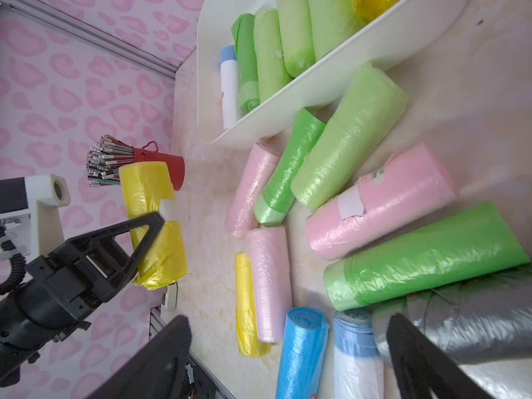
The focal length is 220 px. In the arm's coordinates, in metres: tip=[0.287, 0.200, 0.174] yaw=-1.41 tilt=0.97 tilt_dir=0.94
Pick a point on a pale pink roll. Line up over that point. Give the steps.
Pale pink roll: at (403, 192)
Where the gripper would land: (394, 287)
Gap right in the image ≈ 0.016 m
Gap up in the image ≈ 0.069 m
Image right, in the arm's axes = (cos(yaw), sin(yaw)) = (cos(-1.41), sin(-1.41)) = (0.160, -0.987)
Image up, in the arm's axes = (-sin(yaw), cos(yaw)) = (0.987, 0.160)
Move = gap right × image right + gap up × image up = 0.016 × (0.160, -0.987) + 0.069 × (0.987, 0.160) = (0.071, -0.005) m
Target = tip + move = (0.287, 0.200) + (0.071, -0.005) = (0.358, 0.195) m
Distance to move = √(0.071² + (-0.005)²) = 0.071 m
Already lined up (within 0.02 m)? 0.071 ≥ 0.02, so no
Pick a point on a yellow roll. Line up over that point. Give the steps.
Yellow roll: at (252, 348)
Where the gripper would land: (394, 287)
Gap right in the image ≈ -0.189 m
Gap up in the image ≈ -0.100 m
Image right, in the arm's axes = (cos(yaw), sin(yaw)) = (cos(-1.41), sin(-1.41)) = (0.160, -0.987)
Image up, in the arm's axes = (-sin(yaw), cos(yaw)) = (0.987, 0.160)
Move = gap right × image right + gap up × image up = -0.189 × (0.160, -0.987) + (-0.100) × (0.987, 0.160) = (-0.129, 0.171) m
Target = tip + move = (0.287, 0.200) + (-0.129, 0.171) = (0.158, 0.371) m
Distance to move = √((-0.129)² + 0.171²) = 0.214 m
Already lined up (within 0.02 m)? 0.214 ≥ 0.02, so no
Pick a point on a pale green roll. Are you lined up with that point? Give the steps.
Pale green roll: at (275, 76)
Where the gripper would land: (394, 287)
Gap right in the image ≈ -0.127 m
Gap up in the image ≈ 0.230 m
Image right, in the arm's axes = (cos(yaw), sin(yaw)) = (cos(-1.41), sin(-1.41)) = (0.160, -0.987)
Image up, in the arm's axes = (-sin(yaw), cos(yaw)) = (0.987, 0.160)
Move = gap right × image right + gap up × image up = -0.127 × (0.160, -0.987) + 0.230 × (0.987, 0.160) = (0.207, 0.162) m
Target = tip + move = (0.287, 0.200) + (0.207, 0.162) = (0.494, 0.362) m
Distance to move = √(0.207² + 0.162²) = 0.263 m
Lined up (within 0.02 m)? 0.263 ≥ 0.02, so no
